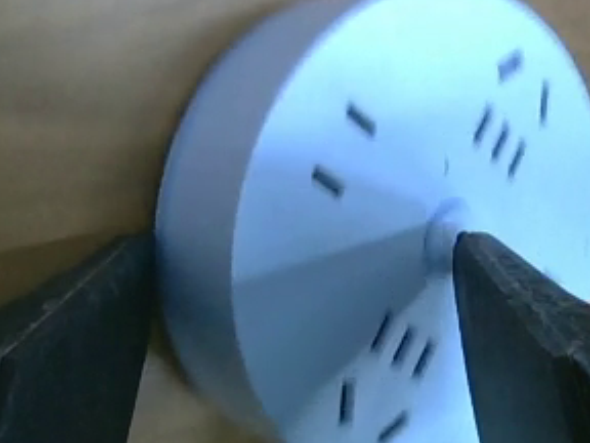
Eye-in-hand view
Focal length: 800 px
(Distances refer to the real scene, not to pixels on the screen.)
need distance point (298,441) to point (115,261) Taking depth into account, point (298,441) and point (115,261) are 0.045 m apart.
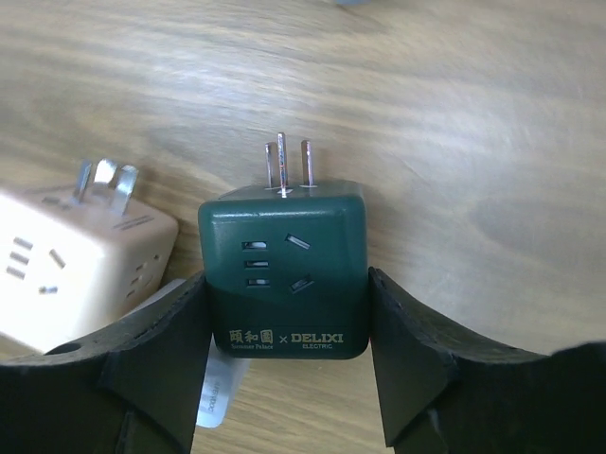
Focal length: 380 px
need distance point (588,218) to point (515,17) Taking depth into account, point (588,218) and point (515,17) are 0.095 m apart.
